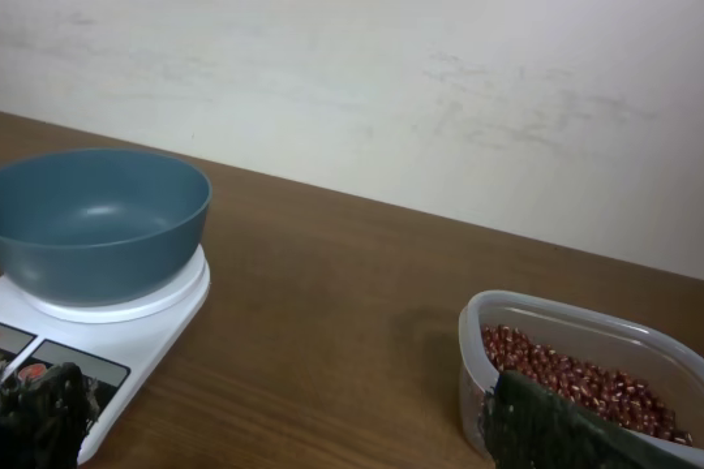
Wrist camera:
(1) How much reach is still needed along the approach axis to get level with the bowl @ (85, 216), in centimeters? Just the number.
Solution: 27.9
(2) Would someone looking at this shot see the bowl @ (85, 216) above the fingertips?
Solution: yes
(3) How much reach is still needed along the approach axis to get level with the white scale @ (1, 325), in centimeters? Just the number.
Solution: 16.7
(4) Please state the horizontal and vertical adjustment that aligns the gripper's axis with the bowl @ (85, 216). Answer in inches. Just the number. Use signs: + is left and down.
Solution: (7.4, 2.9)
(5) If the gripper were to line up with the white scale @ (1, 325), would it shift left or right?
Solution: left
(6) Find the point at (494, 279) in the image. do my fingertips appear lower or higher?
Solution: lower
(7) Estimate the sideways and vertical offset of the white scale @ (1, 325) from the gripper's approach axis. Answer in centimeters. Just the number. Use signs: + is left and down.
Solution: (20.4, 10.9)
